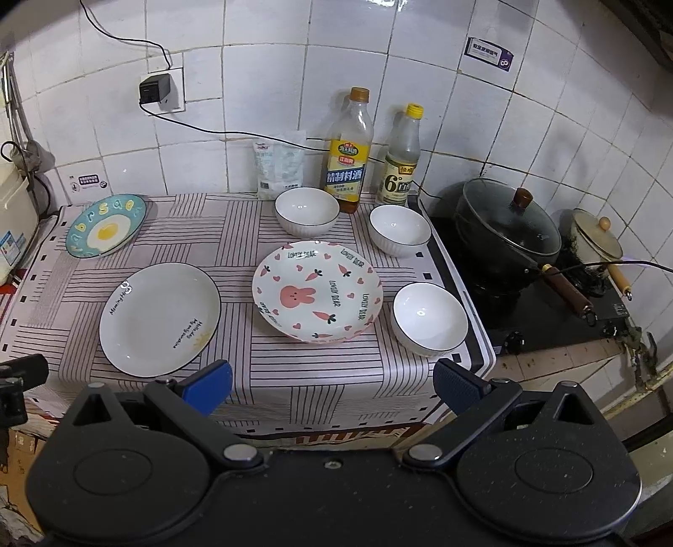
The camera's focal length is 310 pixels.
depth to pixel (314,412): 457mm
depth of pixel (543,354): 542mm
pixel (249,91) camera range: 480mm
range to pixel (198,306): 447mm
front-most of pixel (549,99), pixel (283,375): pixel (283,375)
pixel (409,198) camera distance: 682mm
Euclidean pixel (543,354)–pixel (314,412): 503mm
